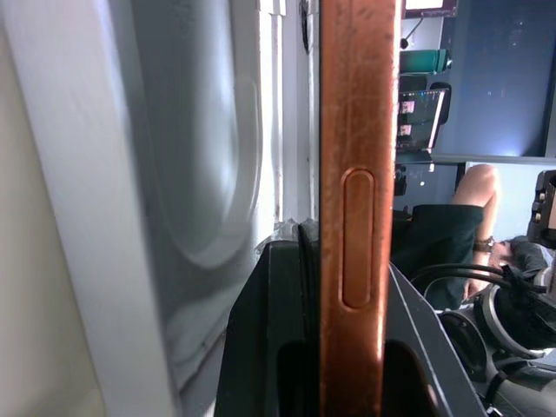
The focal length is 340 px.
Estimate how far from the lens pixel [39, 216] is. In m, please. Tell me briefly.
Approximately 0.070 metres.
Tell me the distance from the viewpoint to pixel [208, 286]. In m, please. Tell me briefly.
Approximately 0.096 metres.
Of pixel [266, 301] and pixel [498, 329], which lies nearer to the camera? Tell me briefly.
Pixel [266, 301], it seems.
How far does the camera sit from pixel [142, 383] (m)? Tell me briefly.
The camera is 0.077 metres from pixel [142, 383].
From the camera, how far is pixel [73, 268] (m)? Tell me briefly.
The depth is 0.071 metres.
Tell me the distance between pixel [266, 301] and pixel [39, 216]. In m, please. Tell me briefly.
Looks like 0.050 metres.
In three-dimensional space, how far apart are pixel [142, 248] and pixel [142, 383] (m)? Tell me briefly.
The distance is about 0.032 metres.
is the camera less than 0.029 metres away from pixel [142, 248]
No.
